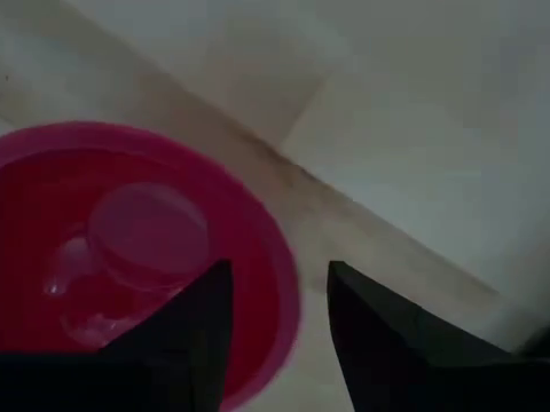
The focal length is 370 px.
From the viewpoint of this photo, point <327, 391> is 20.3 cm away.
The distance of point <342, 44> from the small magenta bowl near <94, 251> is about 11.6 cm.
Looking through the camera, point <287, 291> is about 13.3 cm away.
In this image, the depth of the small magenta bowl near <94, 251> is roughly 13.5 cm.
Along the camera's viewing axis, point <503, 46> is 13.3 cm out.
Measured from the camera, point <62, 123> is 13.4 cm away.
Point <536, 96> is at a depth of 14.2 cm.
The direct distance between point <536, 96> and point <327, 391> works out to 16.7 cm.
